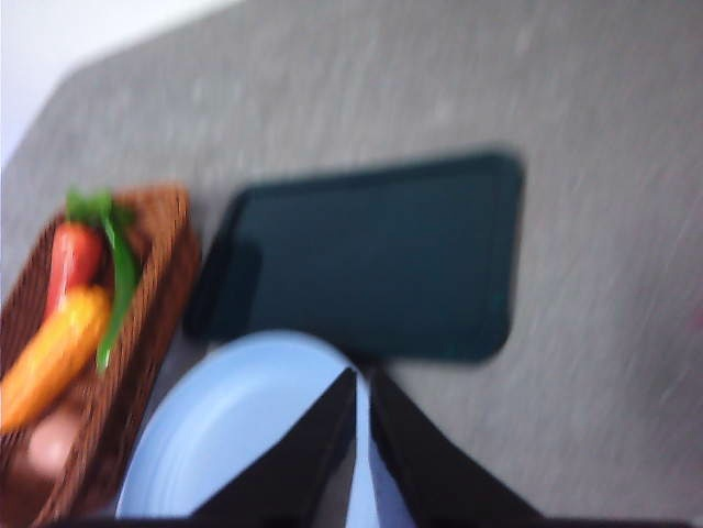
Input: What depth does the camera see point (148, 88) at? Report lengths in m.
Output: 0.706
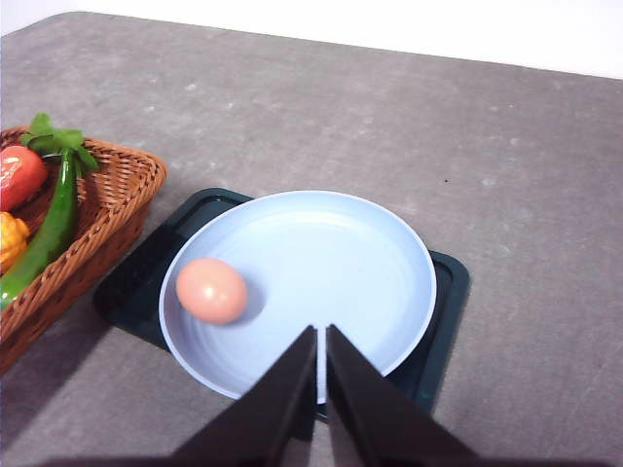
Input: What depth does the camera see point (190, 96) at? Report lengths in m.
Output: 0.594
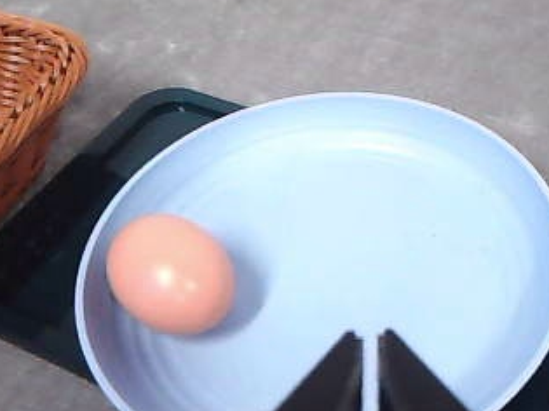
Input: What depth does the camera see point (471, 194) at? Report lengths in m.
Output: 0.357
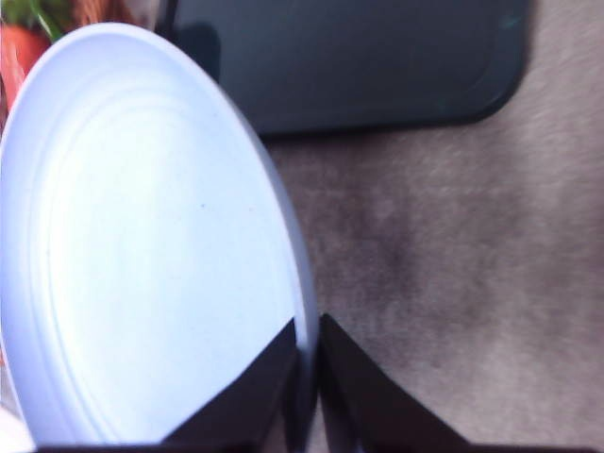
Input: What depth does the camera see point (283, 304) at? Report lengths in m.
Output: 0.128
